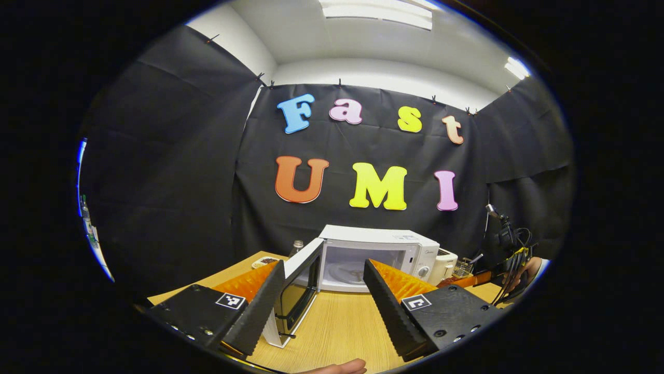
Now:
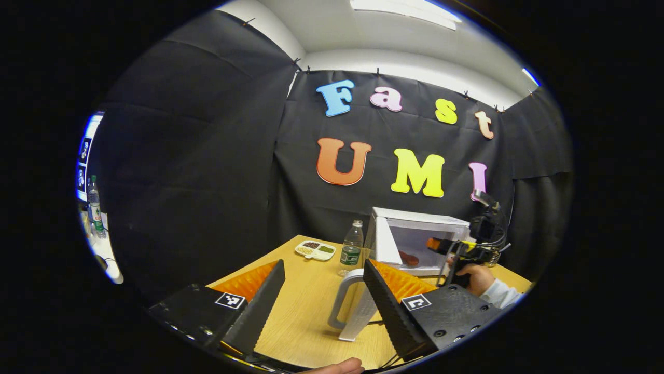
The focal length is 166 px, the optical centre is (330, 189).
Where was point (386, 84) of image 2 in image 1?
[347, 96]
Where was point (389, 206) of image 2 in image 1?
[347, 222]
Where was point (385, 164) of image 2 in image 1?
[343, 180]
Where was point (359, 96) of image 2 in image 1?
[319, 110]
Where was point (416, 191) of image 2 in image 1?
[376, 205]
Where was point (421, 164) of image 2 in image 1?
[381, 177]
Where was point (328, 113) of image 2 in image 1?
[287, 130]
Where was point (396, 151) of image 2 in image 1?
[355, 166]
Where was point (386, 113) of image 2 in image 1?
[345, 126]
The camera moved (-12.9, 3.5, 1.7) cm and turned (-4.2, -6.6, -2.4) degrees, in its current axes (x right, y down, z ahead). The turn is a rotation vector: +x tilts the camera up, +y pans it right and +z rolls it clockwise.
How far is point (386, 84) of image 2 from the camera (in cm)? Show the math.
In image 1: (347, 96)
Lens distortion: too large to triangulate
Estimated depth ≈ 92.1 cm
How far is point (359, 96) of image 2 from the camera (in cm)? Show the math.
In image 1: (319, 110)
Lens distortion: too large to triangulate
Estimated depth ≈ 93.6 cm
